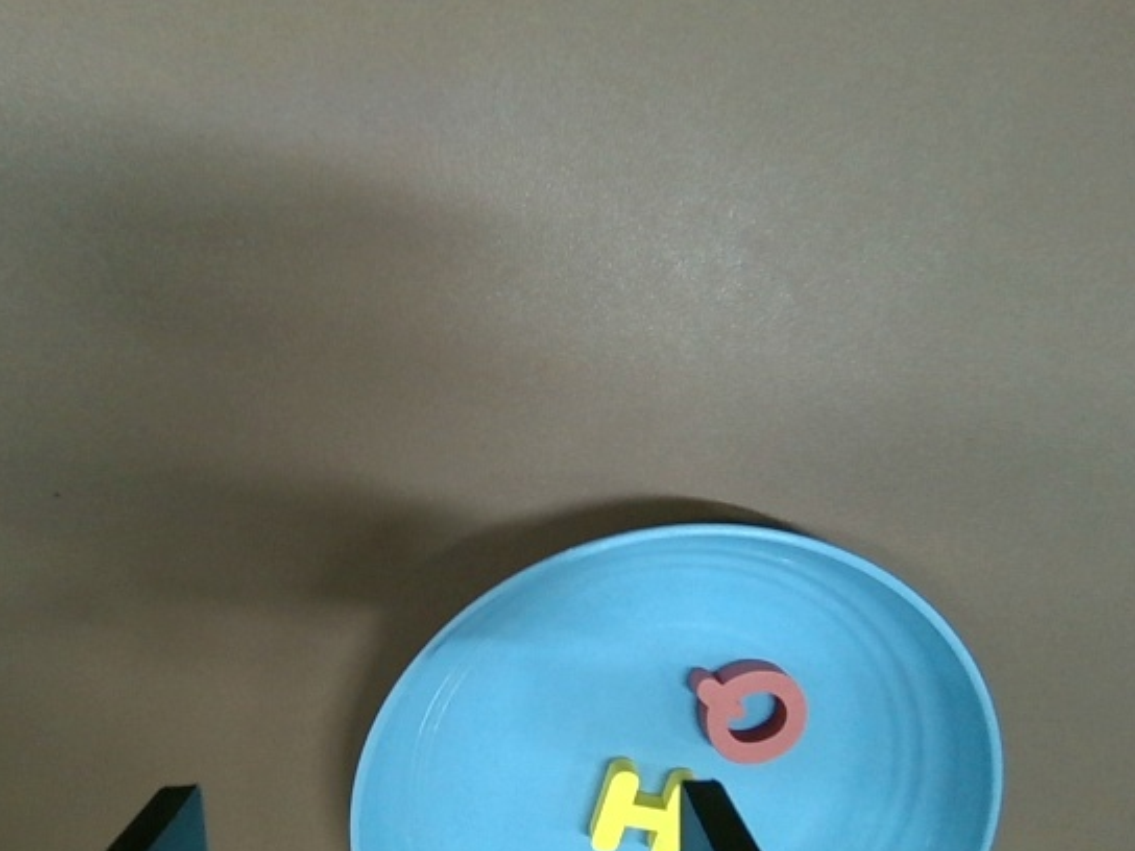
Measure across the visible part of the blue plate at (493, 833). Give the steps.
Actual size ≈ 18.8 cm
Edge pixels: (350, 816), (991, 702)
Apparent size = √((991 - 350)² + (816 - 702)²) = 651 px
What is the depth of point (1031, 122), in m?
0.211
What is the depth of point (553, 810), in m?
0.262
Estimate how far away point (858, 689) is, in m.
0.252
